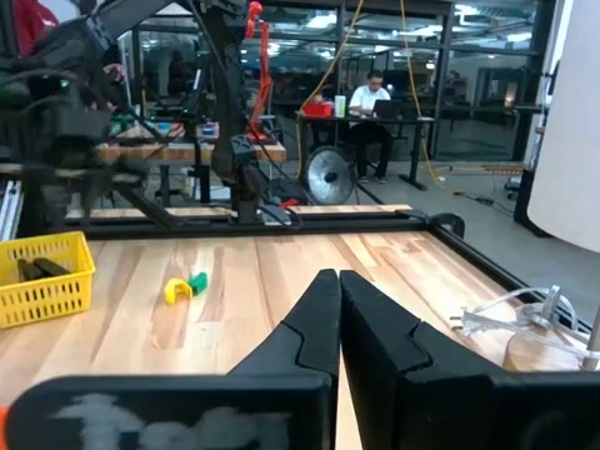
[request] Where along the depth axis is point (x=400, y=59), counting from the camera (feet)? Leave out the unit.
[reply] 11.6
[request] What's the range from the camera to point (x=344, y=26) (feet)? Leave out the unit.
[reply] 11.1
[request] Work out whether point (x=119, y=373) or point (x=423, y=41) is the more distant one.
[reply] point (x=423, y=41)
